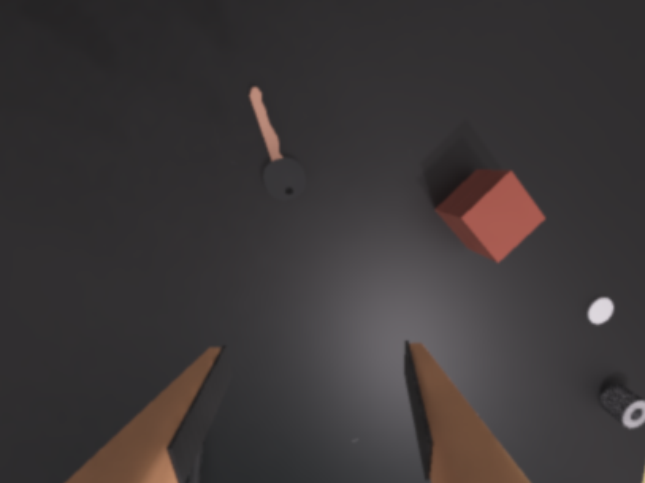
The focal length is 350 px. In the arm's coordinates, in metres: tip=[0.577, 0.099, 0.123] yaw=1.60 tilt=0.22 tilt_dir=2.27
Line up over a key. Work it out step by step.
Key: pixel (279, 167)
Going straight down, the gripper lands at: (301, 250)
Error right in the picture ~ -0.009 m
Error up in the picture ~ 0.045 m
Picture right, in the arm's axes = (cos(yaw), sin(yaw)) = (cos(1.60), sin(1.60)) = (-0.029, 1.000)
Picture up, in the arm's axes = (-sin(yaw), cos(yaw)) = (-1.000, -0.029)
Move = error right * picture right + error up * picture up = -0.009 * (-0.029, 1.000) + 0.045 * (-1.000, -0.029) = (-0.045, -0.010) m
New position = tip + move = (0.577, 0.099) + (-0.045, -0.010) = (0.532, 0.089) m
Distance to move = sqrt((-0.045)**2 + (-0.010)**2) = 0.046 m
Lined up before the move (within 0.02 m)? 0.046 >= 0.02, so no
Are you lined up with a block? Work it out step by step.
Block: pixel (490, 212)
Going straight down, the gripper lands at: (301, 250)
Error right in the picture ~ 0.092 m
Error up in the picture ~ 0.021 m
Picture right, in the arm's axes = (cos(yaw), sin(yaw)) = (cos(1.60), sin(1.60)) = (-0.029, 1.000)
Picture up, in the arm's axes = (-sin(yaw), cos(yaw)) = (-1.000, -0.029)
Move = error right * picture right + error up * picture up = 0.092 * (-0.029, 1.000) + 0.021 * (-1.000, -0.029) = (-0.024, 0.091) m
New position = tip + move = (0.577, 0.099) + (-0.024, 0.091) = (0.553, 0.190) m
Distance to move = sqrt((-0.024)**2 + 0.091**2) = 0.094 m
Lined up (within 0.02 m)? 0.094 >= 0.02, so no
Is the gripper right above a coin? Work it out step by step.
Coin: pixel (599, 311)
Going straight down, the gripper lands at: (301, 250)
Error right in the picture ~ 0.197 m
Error up in the picture ~ -0.054 m
Picture right, in the arm's axes = (cos(yaw), sin(yaw)) = (cos(1.60), sin(1.60)) = (-0.029, 1.000)
Picture up, in the arm's axes = (-sin(yaw), cos(yaw)) = (-1.000, -0.029)
Move = error right * picture right + error up * picture up = 0.197 * (-0.029, 1.000) + (-0.054) * (-1.000, -0.029) = (0.048, 0.199) m
New position = tip + move = (0.577, 0.099) + (0.048, 0.199) = (0.625, 0.298) m
Distance to move = sqrt(0.048**2 + 0.199**2) = 0.205 m
Lined up (within 0.02 m)? 0.205 >= 0.02, so no
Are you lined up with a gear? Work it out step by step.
Gear: pixel (625, 406)
Going straight down, the gripper lands at: (301, 250)
Error right in the picture ~ 0.216 m
Error up in the picture ~ -0.121 m
Picture right, in the arm's axes = (cos(yaw), sin(yaw)) = (cos(1.60), sin(1.60)) = (-0.029, 1.000)
Picture up, in the arm's axes = (-sin(yaw), cos(yaw)) = (-1.000, -0.029)
Move = error right * picture right + error up * picture up = 0.216 * (-0.029, 1.000) + (-0.121) * (-1.000, -0.029) = (0.115, 0.220) m
New position = tip + move = (0.577, 0.099) + (0.115, 0.220) = (0.692, 0.319) m
Distance to move = sqrt(0.115**2 + 0.220**2) = 0.248 m
Lined up (within 0.02 m)? 0.248 >= 0.02, so no
